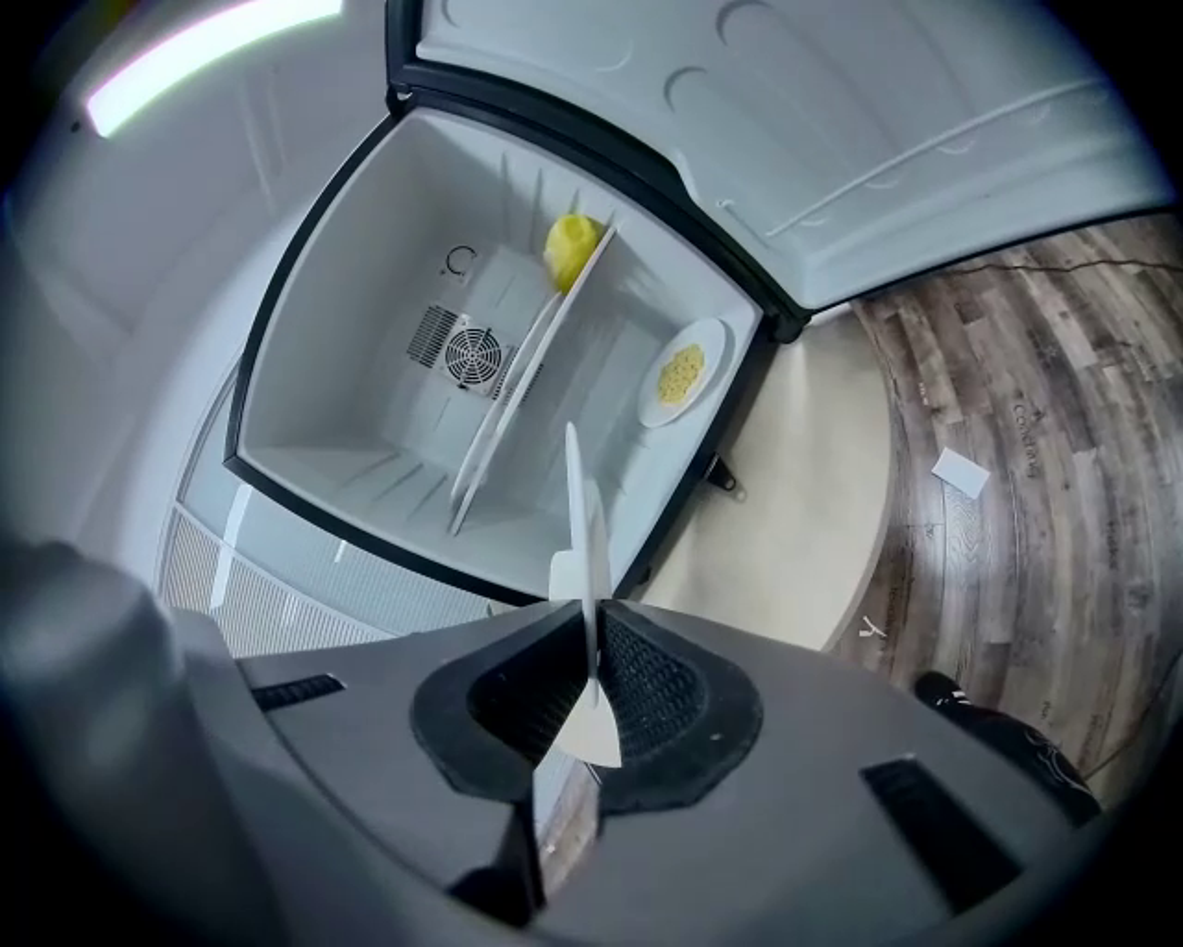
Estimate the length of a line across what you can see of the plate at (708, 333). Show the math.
Physical span ≈ 15.3 cm
Edge pixels: (641, 422), (721, 323)
Apparent span = √((721 − 641)² + (422 − 323)²) = 127 px
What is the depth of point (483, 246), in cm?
33.9
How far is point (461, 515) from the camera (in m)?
0.272
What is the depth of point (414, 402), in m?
0.376
